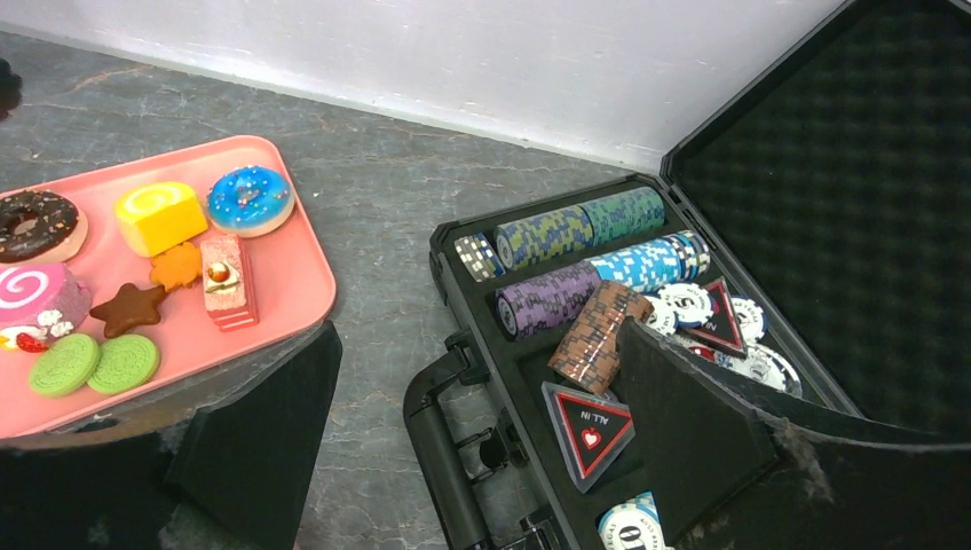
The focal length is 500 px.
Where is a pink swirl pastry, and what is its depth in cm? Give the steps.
Position in the image: (45, 300)
Edges: (45, 265), (45, 342)
Size in the image = 342 − 265 = 77 px
Actual size ≈ 5.4 cm
Distance = focal length × actual size ÷ size in the image = 500 × 5.4 ÷ 77 = 35.1 cm
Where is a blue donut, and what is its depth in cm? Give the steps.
Position in the image: (251, 191)
Edges: (208, 212), (287, 182)
Size in the image = √((287 − 208)² + (212 − 182)²) = 85 px
Actual size ≈ 6.6 cm
Distance = focal length × actual size ÷ size in the image = 500 × 6.6 ÷ 85 = 38.8 cm
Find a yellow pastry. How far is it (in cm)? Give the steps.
Position in the image: (159, 217)
Edges: (144, 185), (174, 246)
Size in the image = √((174 − 144)² + (246 − 185)²) = 68 px
Actual size ≈ 5.1 cm
Distance = focal length × actual size ÷ size in the image = 500 × 5.1 ÷ 68 = 37.5 cm
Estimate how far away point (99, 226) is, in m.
0.40
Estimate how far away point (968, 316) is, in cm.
30.7
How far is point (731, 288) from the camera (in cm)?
37.3
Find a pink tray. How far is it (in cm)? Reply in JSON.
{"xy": [291, 269], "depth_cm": 40.0}
